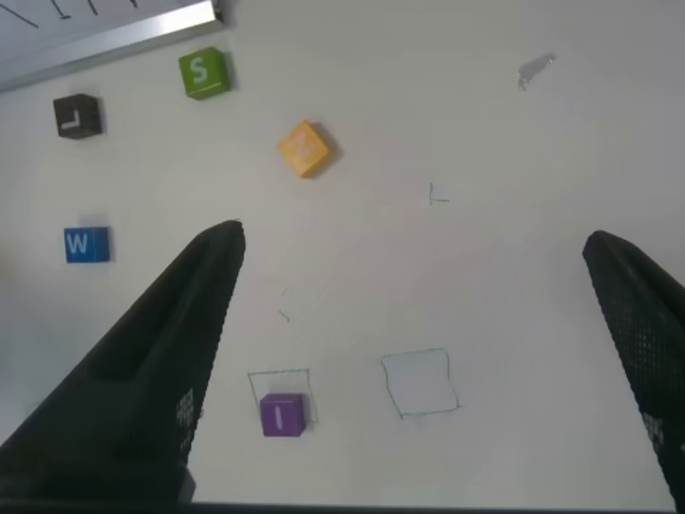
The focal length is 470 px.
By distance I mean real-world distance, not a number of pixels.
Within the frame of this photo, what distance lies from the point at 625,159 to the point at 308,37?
0.24 m

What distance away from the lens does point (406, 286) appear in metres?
0.34

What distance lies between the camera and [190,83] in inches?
13.88

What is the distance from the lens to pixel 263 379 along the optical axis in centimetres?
37.4

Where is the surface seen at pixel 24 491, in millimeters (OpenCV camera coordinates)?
(-45, 34, 69)

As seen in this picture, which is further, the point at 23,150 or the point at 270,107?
the point at 23,150

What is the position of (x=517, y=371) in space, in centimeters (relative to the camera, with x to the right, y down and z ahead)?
(12.4, 8.2, 31.9)

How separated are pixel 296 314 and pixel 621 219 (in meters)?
0.24

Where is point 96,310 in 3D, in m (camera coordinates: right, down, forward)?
(-0.211, 0.046, 0.413)

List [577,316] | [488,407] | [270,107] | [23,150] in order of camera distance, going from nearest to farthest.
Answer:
[577,316]
[488,407]
[270,107]
[23,150]

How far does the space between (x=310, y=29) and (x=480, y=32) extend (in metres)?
0.12

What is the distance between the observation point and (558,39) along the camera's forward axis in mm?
295

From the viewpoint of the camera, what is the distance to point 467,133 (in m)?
0.32

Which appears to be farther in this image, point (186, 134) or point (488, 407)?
point (186, 134)

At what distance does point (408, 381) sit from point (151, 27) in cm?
32.7

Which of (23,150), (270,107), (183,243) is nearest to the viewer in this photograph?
(270,107)

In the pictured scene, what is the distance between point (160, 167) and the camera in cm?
38.5

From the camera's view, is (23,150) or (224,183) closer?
(224,183)

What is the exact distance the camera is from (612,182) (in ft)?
0.96

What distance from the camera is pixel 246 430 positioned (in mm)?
381

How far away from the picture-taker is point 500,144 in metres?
0.31

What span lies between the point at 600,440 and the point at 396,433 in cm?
14.4

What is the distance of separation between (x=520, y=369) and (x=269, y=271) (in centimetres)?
20.0
